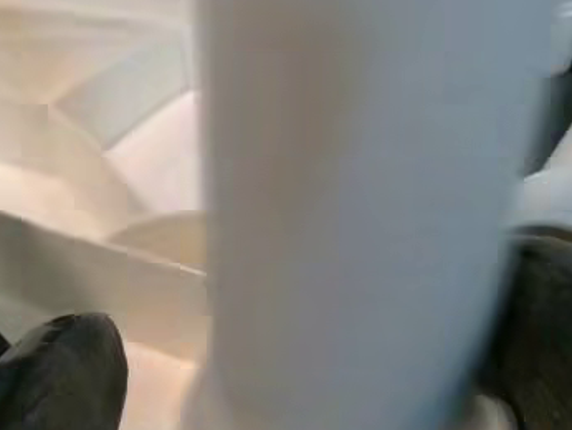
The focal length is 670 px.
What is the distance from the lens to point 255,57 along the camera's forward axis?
0.201ft

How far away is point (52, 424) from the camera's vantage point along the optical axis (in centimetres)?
6.8

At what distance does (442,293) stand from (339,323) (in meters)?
0.011

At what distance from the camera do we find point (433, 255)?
0.069 metres

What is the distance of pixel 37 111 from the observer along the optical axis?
31.1 cm

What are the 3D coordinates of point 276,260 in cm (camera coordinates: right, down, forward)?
(-0.1, 0.5, 7.0)

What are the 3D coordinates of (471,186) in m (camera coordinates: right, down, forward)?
(0.018, -0.003, 0.065)

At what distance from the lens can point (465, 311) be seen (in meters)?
0.076

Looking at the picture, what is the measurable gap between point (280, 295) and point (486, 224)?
23 mm

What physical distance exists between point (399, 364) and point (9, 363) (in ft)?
0.147

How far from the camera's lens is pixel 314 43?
59mm

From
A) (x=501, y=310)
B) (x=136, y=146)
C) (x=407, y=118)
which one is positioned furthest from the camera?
(x=136, y=146)

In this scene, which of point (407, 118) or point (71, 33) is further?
point (71, 33)

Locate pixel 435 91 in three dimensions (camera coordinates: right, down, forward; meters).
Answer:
(0.013, -0.011, 0.059)

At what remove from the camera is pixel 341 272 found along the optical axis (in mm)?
69

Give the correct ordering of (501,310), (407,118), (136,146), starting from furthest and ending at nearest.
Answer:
(136,146) > (501,310) > (407,118)

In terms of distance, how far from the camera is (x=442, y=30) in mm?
57

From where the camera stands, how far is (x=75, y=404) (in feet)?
0.240

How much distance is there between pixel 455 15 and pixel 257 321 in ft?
0.127

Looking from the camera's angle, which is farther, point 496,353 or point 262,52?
point 496,353

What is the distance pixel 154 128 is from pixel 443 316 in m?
0.287

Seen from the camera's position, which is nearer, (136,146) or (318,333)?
(318,333)
